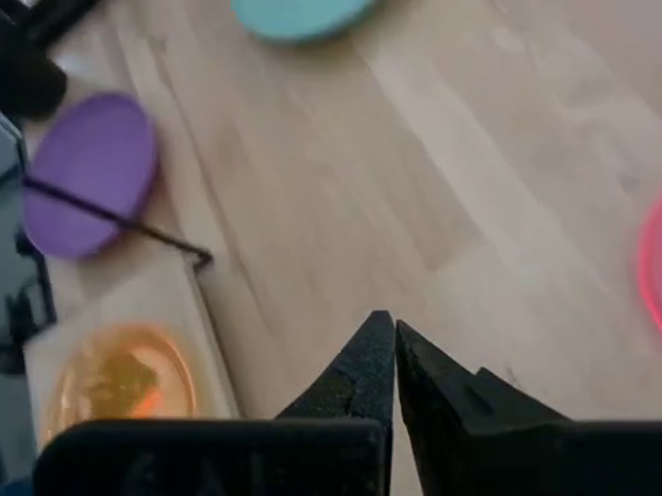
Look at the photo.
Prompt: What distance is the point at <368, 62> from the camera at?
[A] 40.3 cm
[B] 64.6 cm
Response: [A]

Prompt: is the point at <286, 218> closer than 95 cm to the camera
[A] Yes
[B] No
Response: [A]

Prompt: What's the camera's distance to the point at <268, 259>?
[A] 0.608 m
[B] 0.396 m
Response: [B]

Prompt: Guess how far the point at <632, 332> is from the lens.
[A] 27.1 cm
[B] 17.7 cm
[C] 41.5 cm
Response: [A]

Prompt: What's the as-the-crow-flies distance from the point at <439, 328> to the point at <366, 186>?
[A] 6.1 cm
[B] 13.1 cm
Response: [B]

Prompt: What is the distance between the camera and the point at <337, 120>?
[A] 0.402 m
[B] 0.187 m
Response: [A]

